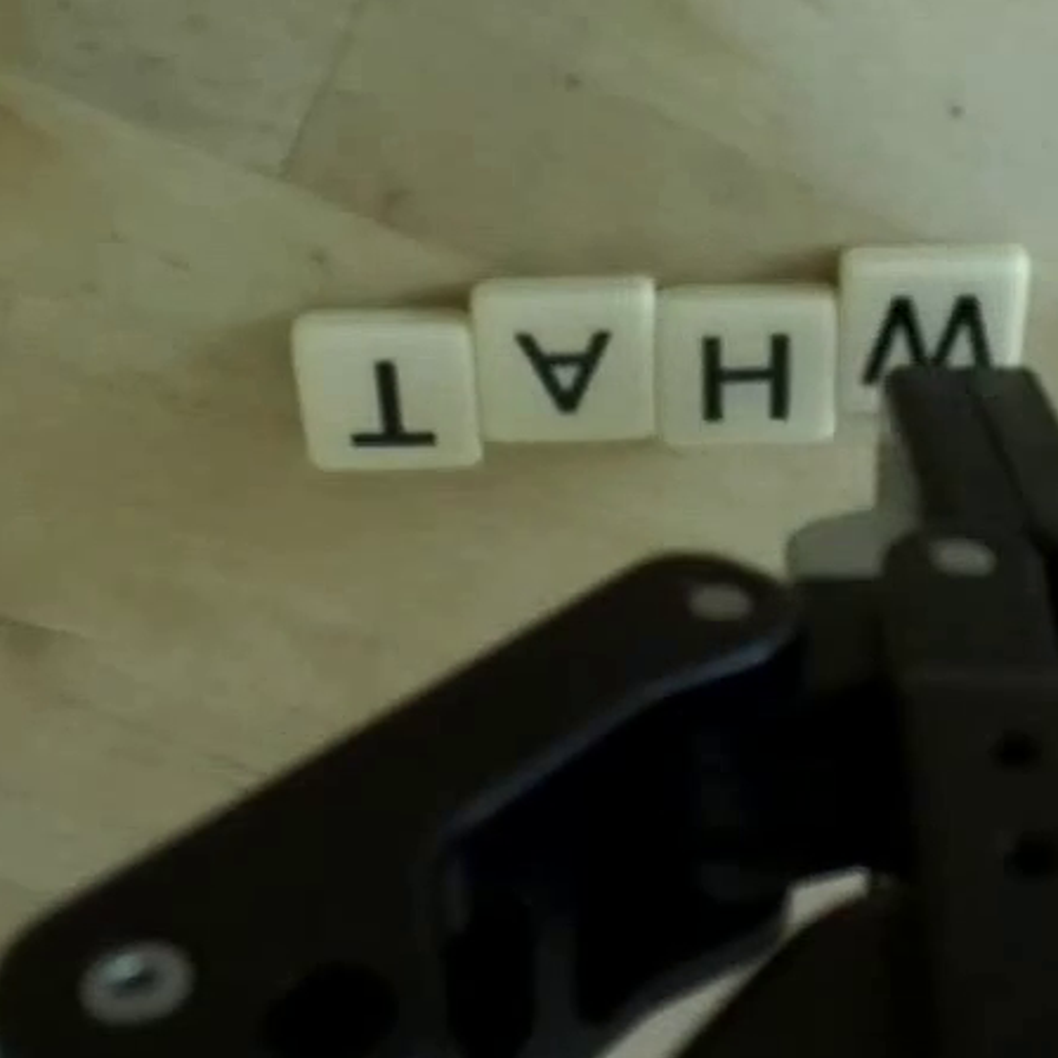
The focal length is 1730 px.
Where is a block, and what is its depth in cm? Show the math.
Position in the image: (379, 362)
Endpoints: (299, 393), (474, 387)
Size in pixels = sqrt((474 - 299)^2 + (393 - 387)^2) = 175 px
Actual size ≈ 1.8 cm
Depth = focal length * actual size / size in pixels = 1730 * 1.8 / 175 = 17.8 cm
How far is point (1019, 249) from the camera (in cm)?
17.6
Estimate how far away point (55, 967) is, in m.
0.09
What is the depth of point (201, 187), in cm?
17.2
